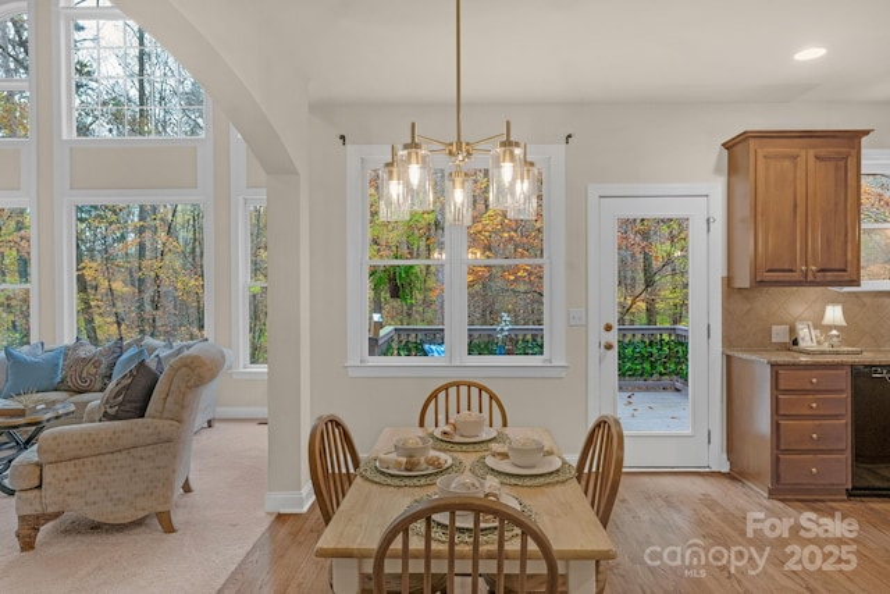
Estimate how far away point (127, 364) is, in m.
4.762
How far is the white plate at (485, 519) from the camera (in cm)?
156.7
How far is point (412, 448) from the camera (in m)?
2.129
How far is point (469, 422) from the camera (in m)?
2.465
